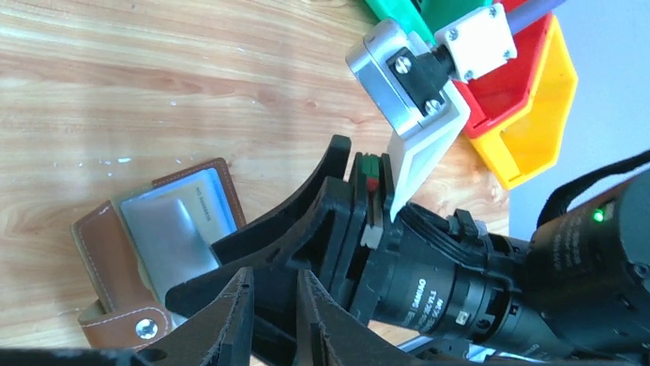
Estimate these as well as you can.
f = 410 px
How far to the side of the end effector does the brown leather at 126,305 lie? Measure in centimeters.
left by 9.9cm
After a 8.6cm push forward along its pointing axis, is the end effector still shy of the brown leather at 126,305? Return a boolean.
false
